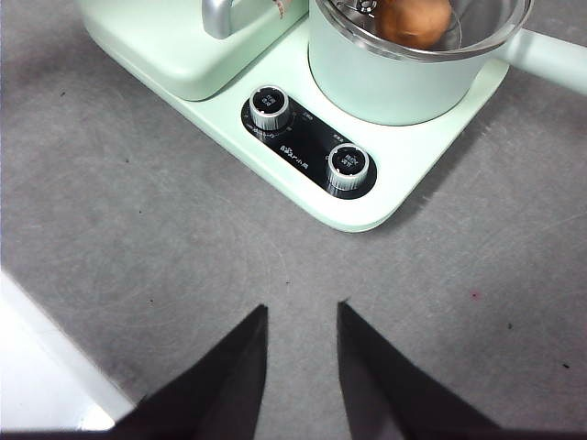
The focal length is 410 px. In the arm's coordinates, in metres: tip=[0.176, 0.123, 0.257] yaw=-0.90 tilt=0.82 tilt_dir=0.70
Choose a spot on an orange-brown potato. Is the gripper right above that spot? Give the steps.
Orange-brown potato: at (413, 23)
Where the gripper would land: (308, 380)
Error right in the image ≈ 0.081 m
Error up in the image ≈ 0.240 m
Image right, in the arm's axes = (cos(yaw), sin(yaw)) = (cos(-0.90), sin(-0.90)) = (0.622, -0.783)
Image up, in the arm's axes = (-sin(yaw), cos(yaw)) = (0.783, 0.622)
Move = error right × image right + error up × image up = 0.081 × (0.622, -0.783) + 0.240 × (0.783, 0.622) = (0.238, 0.086) m
Target = tip + move = (0.176, 0.123) + (0.238, 0.086) = (0.414, 0.209) m
Distance to move = √(0.238² + 0.086²) = 0.253 m
Lined up (within 0.02 m)? 0.253 ≥ 0.02, so no
